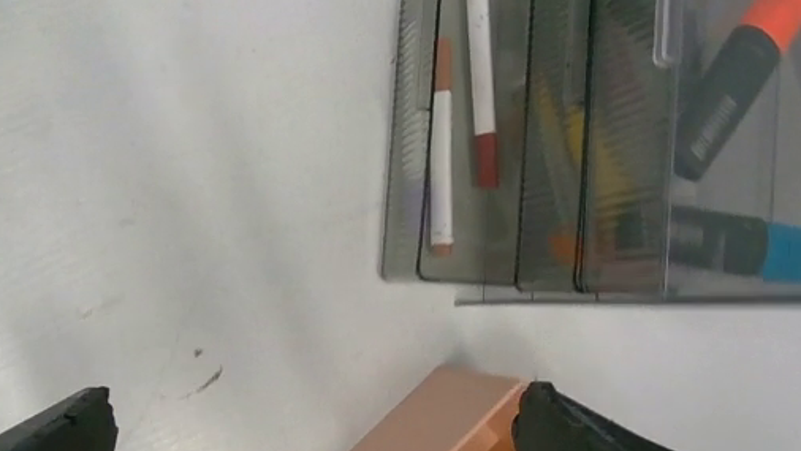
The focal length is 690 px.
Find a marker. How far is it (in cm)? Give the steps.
Pixel: (732, 83)
Edge pixels: (713, 61), (759, 93)
Span in pixels = sqrt((759 - 713)^2 + (93 - 61)^2) = 56 px
True span ≈ 2.7 cm
Distance from the camera = focal length * true span / span in pixels = 690 * 2.7 / 56 = 33.3 cm
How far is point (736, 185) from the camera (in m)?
0.316
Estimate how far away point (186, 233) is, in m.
0.366
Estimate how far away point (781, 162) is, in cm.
32.7
